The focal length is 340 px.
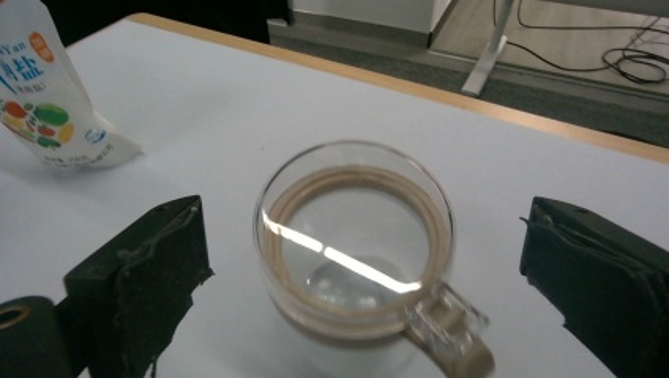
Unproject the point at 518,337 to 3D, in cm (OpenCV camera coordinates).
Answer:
(10.8, 8.8, 20.0)

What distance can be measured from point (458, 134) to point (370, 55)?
1.397 meters

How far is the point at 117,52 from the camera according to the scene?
0.434 m

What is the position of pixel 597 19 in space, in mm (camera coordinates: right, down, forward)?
(1322, -850, 1709)

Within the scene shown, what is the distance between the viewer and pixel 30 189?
11.59 inches

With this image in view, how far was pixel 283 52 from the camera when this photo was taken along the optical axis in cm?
44.5

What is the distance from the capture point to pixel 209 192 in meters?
0.282

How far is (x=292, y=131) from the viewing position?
0.324 metres

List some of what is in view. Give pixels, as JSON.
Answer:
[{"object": "clear glass mug", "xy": [355, 243]}]

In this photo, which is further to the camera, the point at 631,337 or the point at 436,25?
the point at 436,25

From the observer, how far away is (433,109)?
333mm

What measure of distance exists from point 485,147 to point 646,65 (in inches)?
68.02

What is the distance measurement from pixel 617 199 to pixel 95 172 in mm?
430

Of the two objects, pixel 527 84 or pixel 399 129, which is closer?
pixel 399 129

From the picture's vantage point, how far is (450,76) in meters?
1.462

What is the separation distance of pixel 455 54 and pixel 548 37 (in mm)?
485

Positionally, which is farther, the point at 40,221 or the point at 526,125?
the point at 526,125

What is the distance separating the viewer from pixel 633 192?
0.854 feet
